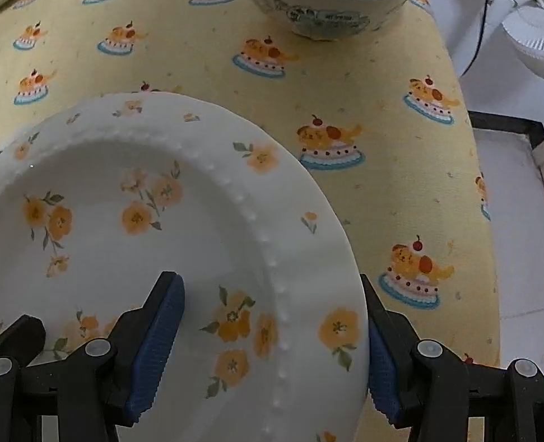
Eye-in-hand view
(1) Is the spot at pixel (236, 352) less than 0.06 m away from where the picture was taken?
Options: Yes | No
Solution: No
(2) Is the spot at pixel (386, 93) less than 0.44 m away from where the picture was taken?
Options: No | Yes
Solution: Yes
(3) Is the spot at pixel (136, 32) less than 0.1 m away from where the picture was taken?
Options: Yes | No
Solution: No
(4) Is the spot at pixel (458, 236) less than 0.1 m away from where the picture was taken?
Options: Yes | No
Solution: No
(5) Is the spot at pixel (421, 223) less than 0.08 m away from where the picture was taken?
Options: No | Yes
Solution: No
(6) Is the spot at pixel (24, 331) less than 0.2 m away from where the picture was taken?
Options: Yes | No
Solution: Yes
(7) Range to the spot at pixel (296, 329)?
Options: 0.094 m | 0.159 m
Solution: 0.094 m
